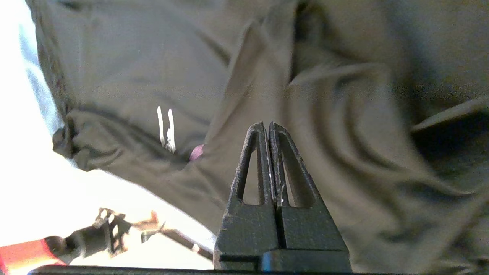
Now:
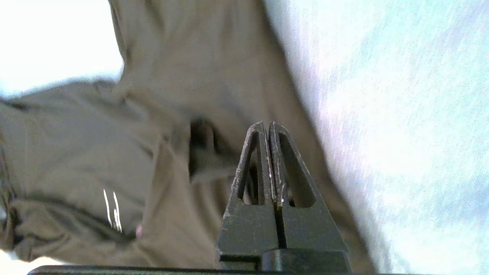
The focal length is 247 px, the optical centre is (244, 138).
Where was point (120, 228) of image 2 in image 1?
[172, 148]
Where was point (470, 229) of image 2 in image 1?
out of view
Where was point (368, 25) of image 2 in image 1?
out of view
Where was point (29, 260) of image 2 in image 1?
[86, 170]
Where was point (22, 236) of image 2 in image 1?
[79, 147]
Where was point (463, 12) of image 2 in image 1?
out of view
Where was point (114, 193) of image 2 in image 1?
[170, 110]
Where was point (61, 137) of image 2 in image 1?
[115, 41]
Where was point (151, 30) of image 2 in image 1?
out of view
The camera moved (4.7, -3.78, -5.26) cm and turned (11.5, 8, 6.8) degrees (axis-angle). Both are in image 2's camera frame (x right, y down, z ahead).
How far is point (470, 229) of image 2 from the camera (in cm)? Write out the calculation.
In image 1: out of view, so can't triangulate
Depth by eye ≈ 15.0 cm
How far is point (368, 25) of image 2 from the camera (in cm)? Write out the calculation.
In image 1: out of view, so can't triangulate
Depth by eye ≈ 15.7 cm
